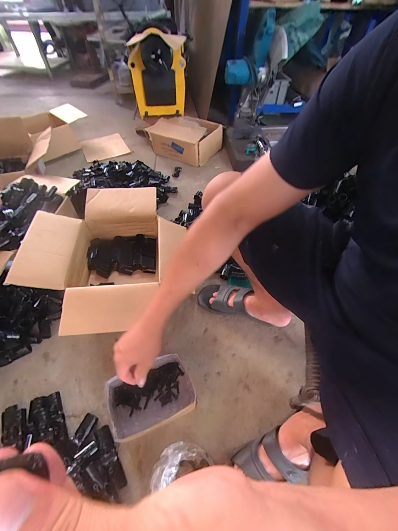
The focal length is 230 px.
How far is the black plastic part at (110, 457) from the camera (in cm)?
52.4
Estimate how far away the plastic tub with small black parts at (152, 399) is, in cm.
57.6
